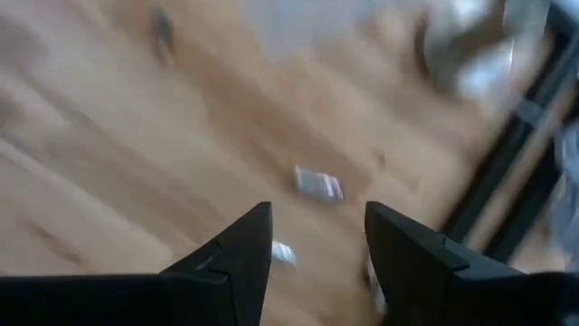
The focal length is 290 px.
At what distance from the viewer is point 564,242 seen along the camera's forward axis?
0.958 ft

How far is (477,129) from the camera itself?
0.975ft

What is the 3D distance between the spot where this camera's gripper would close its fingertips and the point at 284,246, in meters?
0.173

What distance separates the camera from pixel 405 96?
285 mm

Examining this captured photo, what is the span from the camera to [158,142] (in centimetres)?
25.2

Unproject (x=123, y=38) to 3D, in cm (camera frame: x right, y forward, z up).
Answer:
(-14.4, 24.5, 10.5)

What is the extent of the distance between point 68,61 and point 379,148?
279 mm

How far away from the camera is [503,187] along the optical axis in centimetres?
29.7

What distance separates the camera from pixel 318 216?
0.275 m

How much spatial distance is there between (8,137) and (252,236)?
0.902 feet

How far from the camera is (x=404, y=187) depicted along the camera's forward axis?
0.287m

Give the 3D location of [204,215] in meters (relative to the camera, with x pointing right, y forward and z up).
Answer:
(-0.080, 0.259, -0.045)

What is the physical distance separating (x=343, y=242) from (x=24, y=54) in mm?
312

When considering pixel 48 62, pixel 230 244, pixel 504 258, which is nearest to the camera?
pixel 230 244

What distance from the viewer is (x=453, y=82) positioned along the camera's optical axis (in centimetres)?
28.9

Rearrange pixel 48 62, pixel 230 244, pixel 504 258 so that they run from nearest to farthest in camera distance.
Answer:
pixel 230 244
pixel 48 62
pixel 504 258

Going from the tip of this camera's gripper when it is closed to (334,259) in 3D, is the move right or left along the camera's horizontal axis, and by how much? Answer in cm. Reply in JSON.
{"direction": "right", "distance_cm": 2.6}

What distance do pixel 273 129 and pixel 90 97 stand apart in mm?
154

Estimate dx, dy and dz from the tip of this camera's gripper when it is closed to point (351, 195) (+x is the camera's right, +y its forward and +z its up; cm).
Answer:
(4.3, 17.0, -1.1)

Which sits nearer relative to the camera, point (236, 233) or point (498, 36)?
point (236, 233)

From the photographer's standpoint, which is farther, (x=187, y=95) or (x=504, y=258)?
(x=504, y=258)

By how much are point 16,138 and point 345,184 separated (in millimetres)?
278

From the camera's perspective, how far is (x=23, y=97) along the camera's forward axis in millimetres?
235

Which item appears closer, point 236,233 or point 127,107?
point 236,233

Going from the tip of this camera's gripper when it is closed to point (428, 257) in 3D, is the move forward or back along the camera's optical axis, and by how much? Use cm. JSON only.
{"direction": "back", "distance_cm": 4.3}

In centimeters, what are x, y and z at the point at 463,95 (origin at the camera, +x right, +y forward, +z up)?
(16.9, 29.4, 6.9)

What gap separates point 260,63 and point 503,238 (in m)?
0.290
